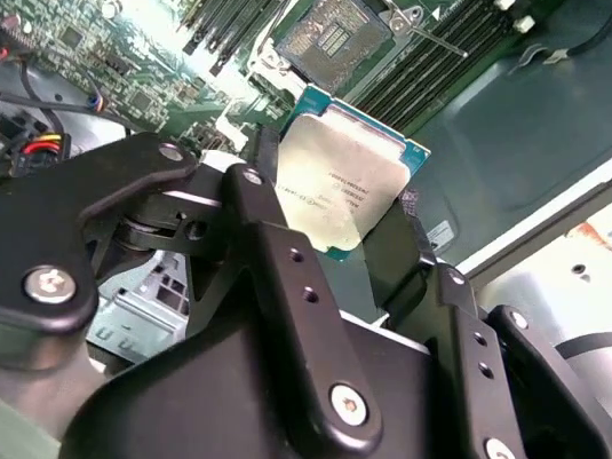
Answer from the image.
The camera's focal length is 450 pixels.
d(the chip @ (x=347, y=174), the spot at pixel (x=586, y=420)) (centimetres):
8.7
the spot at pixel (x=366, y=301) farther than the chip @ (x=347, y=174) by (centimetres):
11.9
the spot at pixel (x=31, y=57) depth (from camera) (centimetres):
29.3
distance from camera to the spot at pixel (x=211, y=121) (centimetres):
32.6
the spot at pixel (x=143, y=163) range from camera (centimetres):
9.5
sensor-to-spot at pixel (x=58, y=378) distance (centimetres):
6.1
